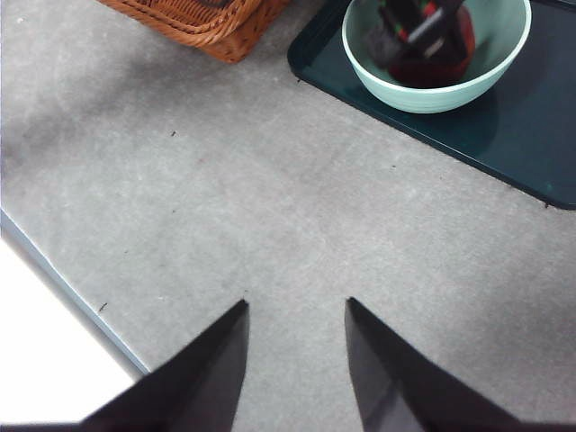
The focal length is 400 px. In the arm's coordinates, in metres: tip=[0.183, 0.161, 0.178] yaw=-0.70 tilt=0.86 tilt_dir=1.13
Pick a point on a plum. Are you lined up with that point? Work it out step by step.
Plum: at (437, 74)
Going straight down, the gripper lands at: (364, 365)
Error right in the image ≈ 0.069 m
Error up in the image ≈ 0.188 m
Image right, in the arm's axes = (cos(yaw), sin(yaw)) = (cos(-0.70), sin(-0.70)) = (0.765, -0.644)
Image up, in the arm's axes = (-sin(yaw), cos(yaw)) = (0.644, 0.765)
Move = error right * image right + error up * image up = 0.069 * (0.765, -0.644) + 0.188 * (0.644, 0.765) = (0.174, 0.099) m
New position = tip + move = (0.183, 0.161) + (0.174, 0.099) = (0.357, 0.260) m
Distance to move = sqrt(0.174^2 + 0.099^2) = 0.200 m
Lined up (within 0.02 m)? 0.200 >= 0.02, so no
